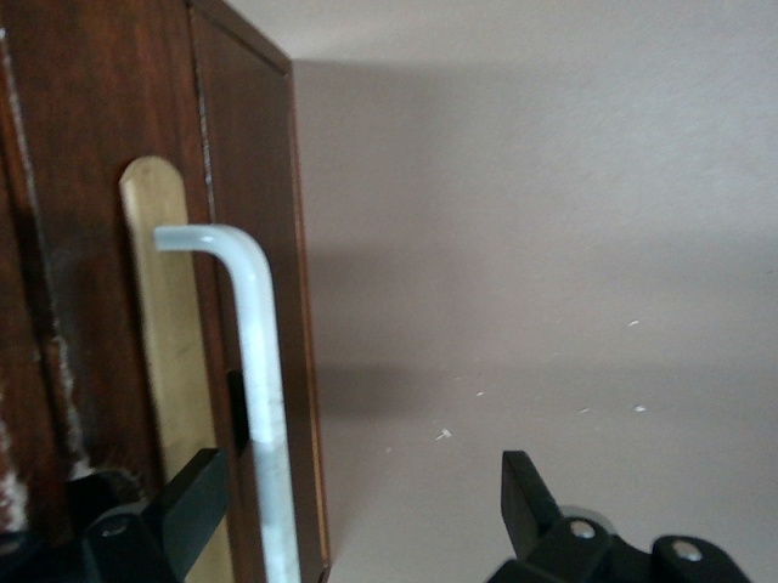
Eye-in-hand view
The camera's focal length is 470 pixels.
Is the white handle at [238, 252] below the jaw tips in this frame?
No.
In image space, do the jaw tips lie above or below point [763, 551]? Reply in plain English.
The jaw tips appear above point [763, 551] in the 2D image.
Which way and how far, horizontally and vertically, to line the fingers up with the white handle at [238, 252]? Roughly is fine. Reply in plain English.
I'd say 3 cm to the left and 8 cm up.
